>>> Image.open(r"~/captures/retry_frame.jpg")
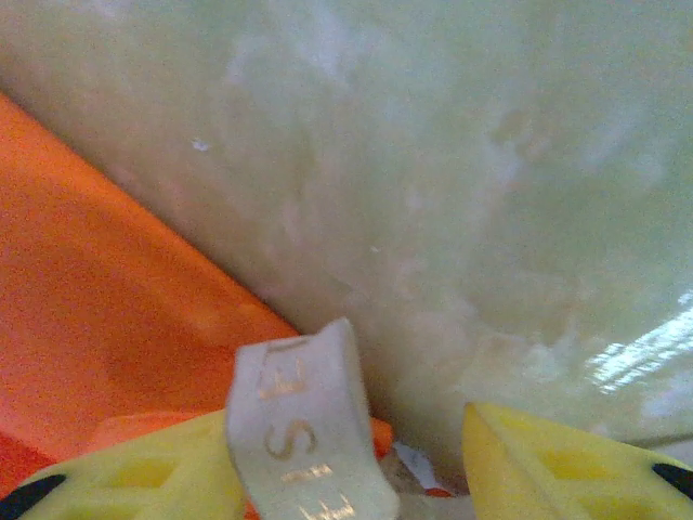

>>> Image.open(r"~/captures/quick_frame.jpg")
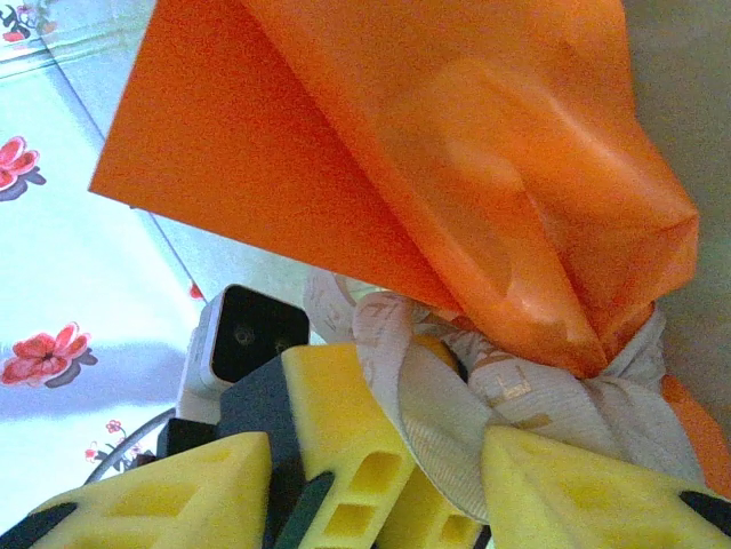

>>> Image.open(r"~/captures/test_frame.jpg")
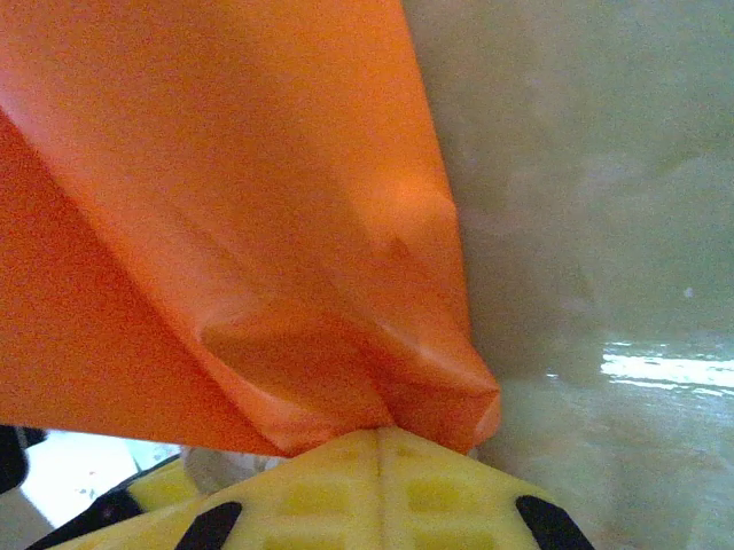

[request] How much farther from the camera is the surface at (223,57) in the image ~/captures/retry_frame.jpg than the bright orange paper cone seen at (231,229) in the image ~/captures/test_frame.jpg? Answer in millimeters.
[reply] 36 millimetres
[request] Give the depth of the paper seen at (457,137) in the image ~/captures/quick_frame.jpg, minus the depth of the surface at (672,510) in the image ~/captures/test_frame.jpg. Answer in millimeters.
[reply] -33 millimetres
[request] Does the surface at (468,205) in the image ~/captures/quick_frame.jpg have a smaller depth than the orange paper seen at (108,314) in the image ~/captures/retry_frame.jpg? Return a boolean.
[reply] true
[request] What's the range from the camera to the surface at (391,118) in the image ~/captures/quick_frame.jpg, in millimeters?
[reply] 63 millimetres
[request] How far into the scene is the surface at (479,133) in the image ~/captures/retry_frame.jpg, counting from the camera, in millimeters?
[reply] 79 millimetres
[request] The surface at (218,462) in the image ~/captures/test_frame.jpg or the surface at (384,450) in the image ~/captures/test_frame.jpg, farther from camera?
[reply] the surface at (218,462) in the image ~/captures/test_frame.jpg
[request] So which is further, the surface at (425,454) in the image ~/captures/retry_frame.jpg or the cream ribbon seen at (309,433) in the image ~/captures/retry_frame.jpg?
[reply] the surface at (425,454) in the image ~/captures/retry_frame.jpg
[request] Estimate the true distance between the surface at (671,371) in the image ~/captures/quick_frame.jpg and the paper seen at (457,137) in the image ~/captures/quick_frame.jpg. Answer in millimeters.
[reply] 104 millimetres
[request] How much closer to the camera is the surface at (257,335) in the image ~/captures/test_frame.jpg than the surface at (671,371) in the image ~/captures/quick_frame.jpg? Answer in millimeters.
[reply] 58 millimetres
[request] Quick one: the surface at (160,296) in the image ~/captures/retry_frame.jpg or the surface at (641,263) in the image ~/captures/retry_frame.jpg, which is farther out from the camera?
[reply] the surface at (160,296) in the image ~/captures/retry_frame.jpg
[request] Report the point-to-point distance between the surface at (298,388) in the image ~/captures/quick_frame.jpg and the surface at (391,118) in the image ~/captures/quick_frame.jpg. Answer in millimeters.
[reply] 59 millimetres
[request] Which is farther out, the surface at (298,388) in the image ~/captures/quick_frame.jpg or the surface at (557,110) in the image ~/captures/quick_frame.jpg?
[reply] the surface at (298,388) in the image ~/captures/quick_frame.jpg
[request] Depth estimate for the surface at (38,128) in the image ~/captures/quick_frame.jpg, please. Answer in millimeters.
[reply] 644 millimetres
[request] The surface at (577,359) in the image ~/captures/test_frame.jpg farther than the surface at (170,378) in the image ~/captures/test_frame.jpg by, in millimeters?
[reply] 24 millimetres
